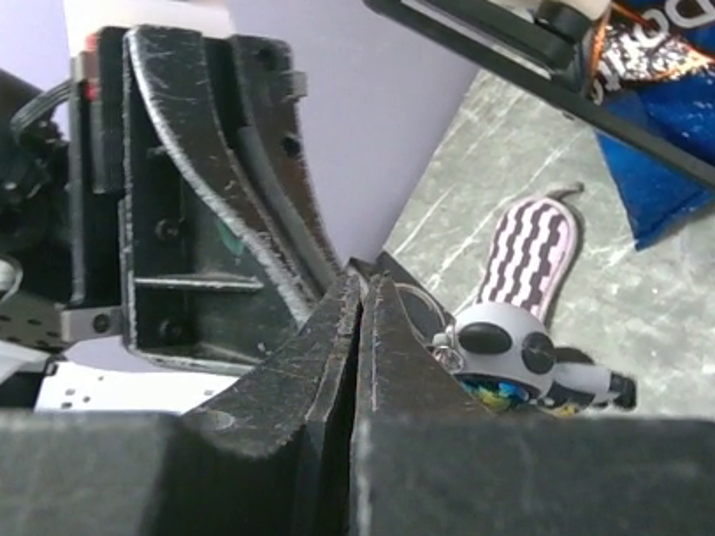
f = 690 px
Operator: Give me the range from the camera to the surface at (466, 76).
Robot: 78.5 cm
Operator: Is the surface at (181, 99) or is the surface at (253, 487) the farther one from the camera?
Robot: The surface at (181, 99)
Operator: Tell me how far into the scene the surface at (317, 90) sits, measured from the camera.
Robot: 73.2 cm
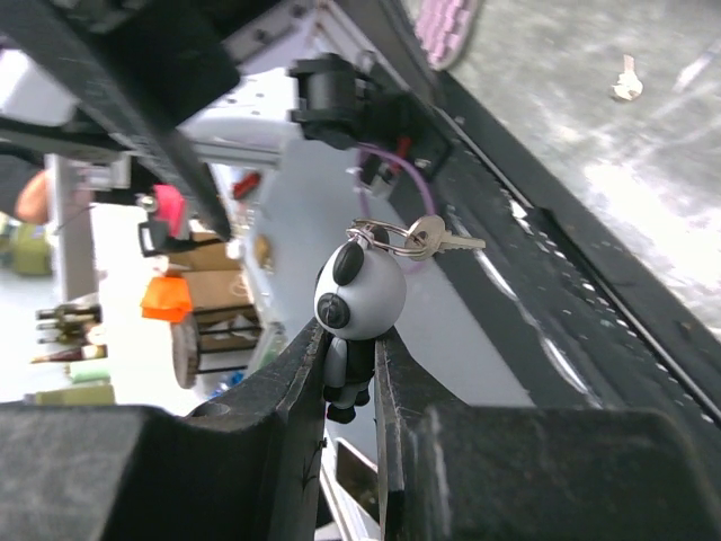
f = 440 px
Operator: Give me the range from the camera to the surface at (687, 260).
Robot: 31.5 cm
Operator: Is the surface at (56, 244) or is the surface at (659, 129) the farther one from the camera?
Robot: The surface at (56, 244)
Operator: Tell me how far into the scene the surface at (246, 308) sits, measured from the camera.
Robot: 235.0 cm
